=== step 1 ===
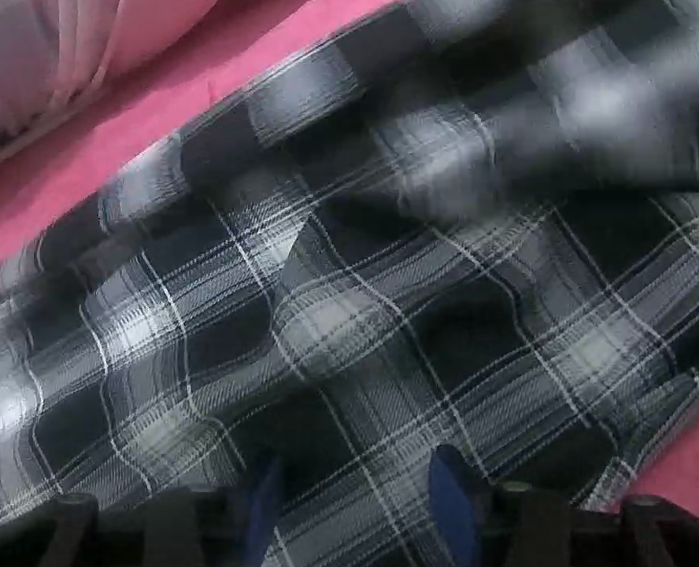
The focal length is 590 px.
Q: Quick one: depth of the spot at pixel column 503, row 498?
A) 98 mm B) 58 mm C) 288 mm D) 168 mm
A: A
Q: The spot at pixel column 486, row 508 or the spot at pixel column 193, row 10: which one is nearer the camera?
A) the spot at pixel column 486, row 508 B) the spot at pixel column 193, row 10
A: A
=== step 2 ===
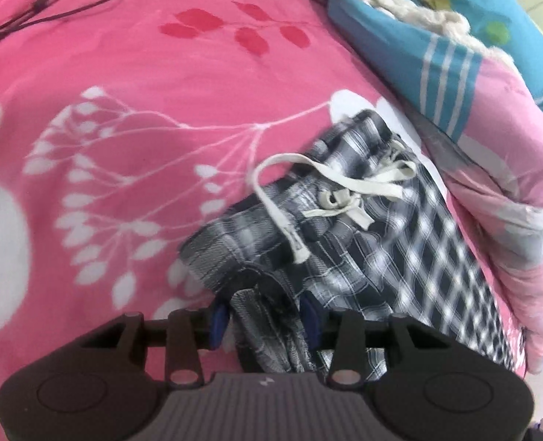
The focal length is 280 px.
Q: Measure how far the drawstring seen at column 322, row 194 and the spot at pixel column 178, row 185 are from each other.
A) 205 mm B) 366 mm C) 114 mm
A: C
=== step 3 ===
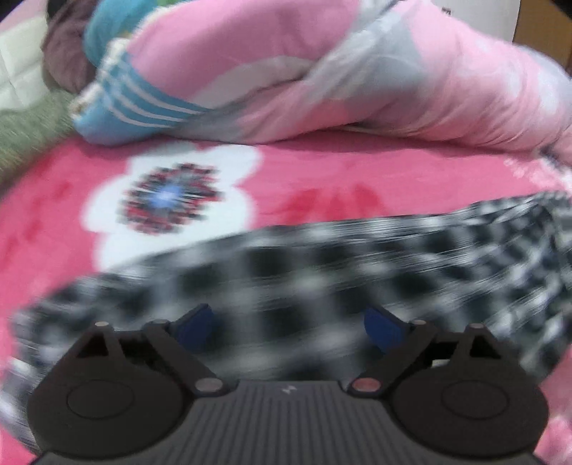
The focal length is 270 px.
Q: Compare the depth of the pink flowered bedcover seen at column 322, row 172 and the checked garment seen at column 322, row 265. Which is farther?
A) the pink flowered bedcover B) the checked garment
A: A
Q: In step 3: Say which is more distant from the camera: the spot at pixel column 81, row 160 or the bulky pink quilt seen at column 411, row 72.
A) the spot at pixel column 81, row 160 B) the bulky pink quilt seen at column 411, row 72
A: A
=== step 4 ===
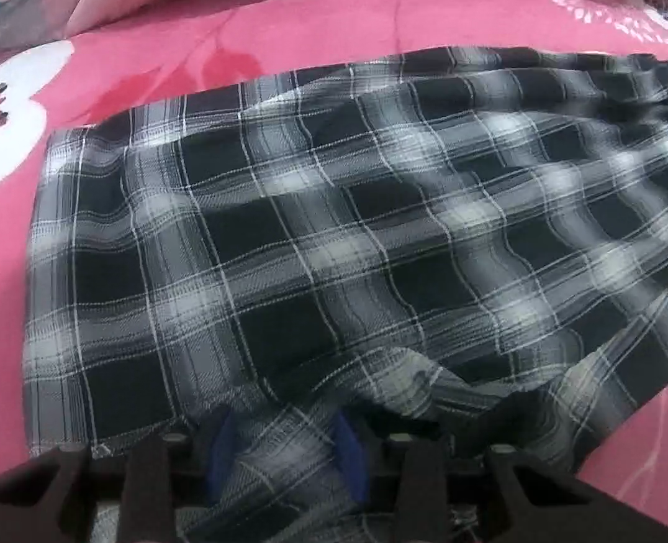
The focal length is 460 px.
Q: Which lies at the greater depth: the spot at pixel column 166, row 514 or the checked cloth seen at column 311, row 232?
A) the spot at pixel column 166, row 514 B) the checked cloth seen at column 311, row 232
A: B
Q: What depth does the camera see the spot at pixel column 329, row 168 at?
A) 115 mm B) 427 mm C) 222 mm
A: C
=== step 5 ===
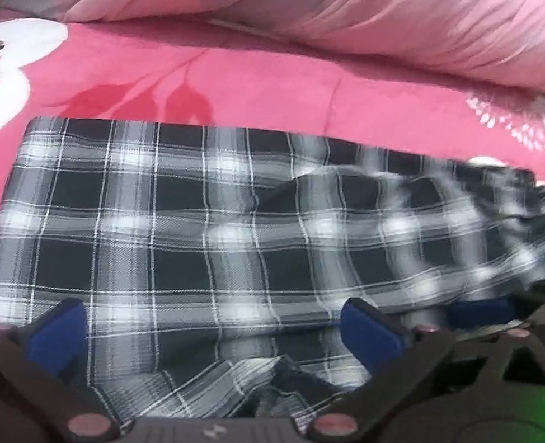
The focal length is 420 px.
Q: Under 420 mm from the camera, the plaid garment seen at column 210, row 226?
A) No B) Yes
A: B
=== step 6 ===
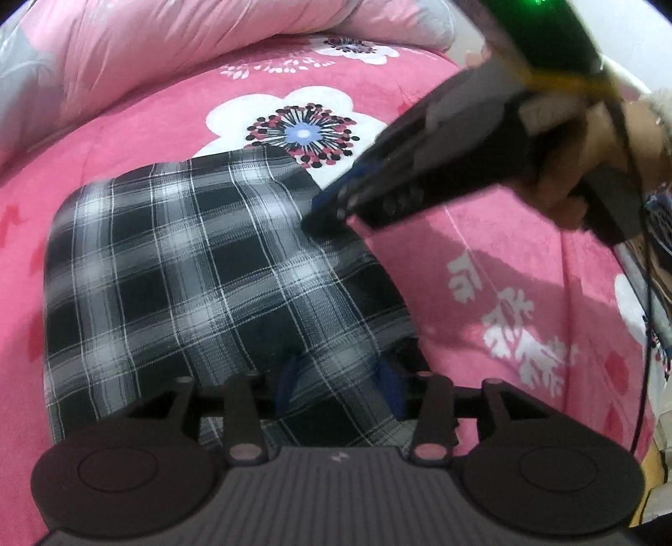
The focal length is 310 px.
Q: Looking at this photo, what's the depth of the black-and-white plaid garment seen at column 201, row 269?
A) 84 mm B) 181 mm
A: B
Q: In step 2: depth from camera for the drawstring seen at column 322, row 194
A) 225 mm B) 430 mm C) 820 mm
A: A
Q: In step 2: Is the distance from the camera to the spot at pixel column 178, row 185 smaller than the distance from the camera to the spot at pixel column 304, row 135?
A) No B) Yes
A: B
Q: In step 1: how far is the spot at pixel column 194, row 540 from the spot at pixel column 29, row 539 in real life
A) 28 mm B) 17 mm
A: A
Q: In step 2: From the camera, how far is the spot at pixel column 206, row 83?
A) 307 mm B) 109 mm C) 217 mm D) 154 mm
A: C
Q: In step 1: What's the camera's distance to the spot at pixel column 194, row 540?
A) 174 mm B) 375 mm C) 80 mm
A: C
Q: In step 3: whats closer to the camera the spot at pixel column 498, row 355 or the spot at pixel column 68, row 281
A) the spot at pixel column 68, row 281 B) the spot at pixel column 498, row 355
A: B
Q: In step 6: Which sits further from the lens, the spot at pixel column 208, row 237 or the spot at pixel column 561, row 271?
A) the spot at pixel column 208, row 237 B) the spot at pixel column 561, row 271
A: B
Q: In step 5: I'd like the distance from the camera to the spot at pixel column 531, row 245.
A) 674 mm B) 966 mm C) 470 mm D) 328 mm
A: D
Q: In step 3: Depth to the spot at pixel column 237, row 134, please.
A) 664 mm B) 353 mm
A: B
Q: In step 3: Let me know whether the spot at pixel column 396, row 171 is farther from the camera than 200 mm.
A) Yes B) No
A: A
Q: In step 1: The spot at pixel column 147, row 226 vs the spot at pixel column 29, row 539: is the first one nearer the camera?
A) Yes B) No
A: B
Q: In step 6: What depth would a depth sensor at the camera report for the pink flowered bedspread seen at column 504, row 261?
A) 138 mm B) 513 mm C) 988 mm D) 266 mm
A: D
